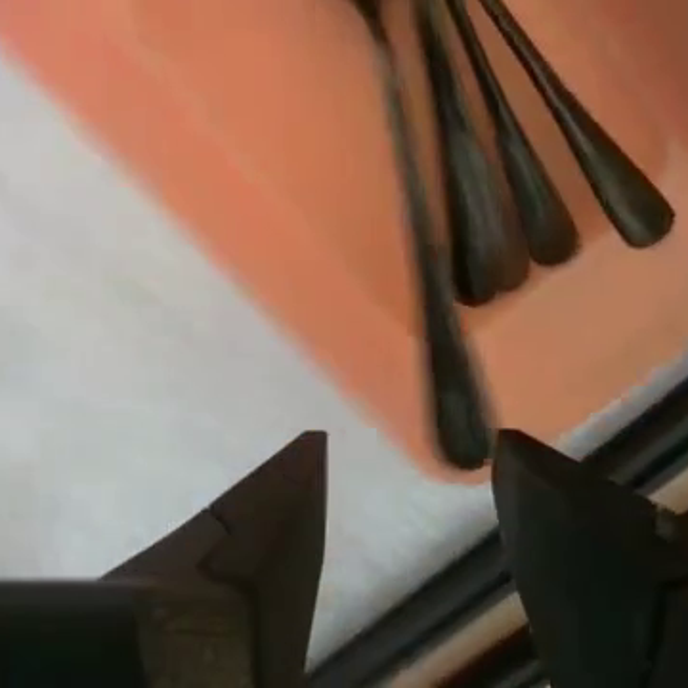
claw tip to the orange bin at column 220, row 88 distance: 14 cm.
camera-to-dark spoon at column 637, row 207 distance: 19 cm.
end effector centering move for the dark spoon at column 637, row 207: 8 cm right, 3 cm up.
